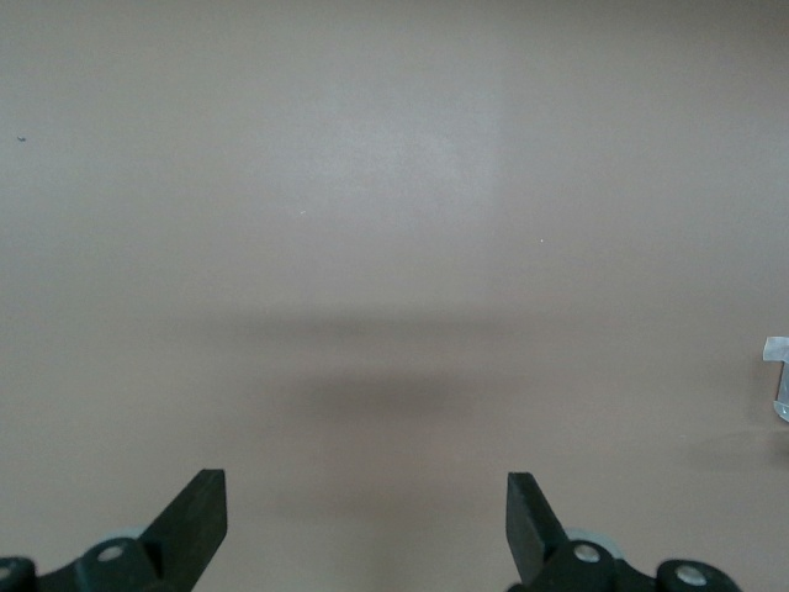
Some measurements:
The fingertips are 40.0 centimeters off the table.
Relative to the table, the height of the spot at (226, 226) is 0.0 centimeters.
